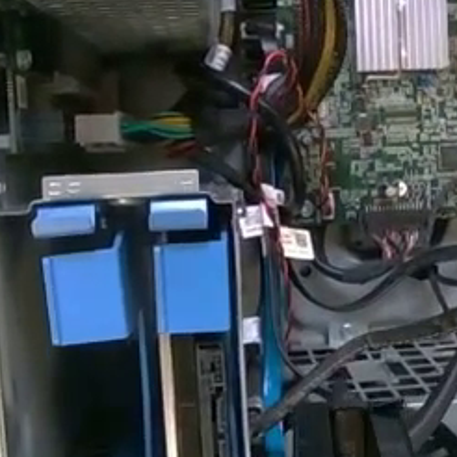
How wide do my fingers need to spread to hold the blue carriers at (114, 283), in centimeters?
2.3 cm
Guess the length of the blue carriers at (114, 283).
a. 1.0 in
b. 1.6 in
b
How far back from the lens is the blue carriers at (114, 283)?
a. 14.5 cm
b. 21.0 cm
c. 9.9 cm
b
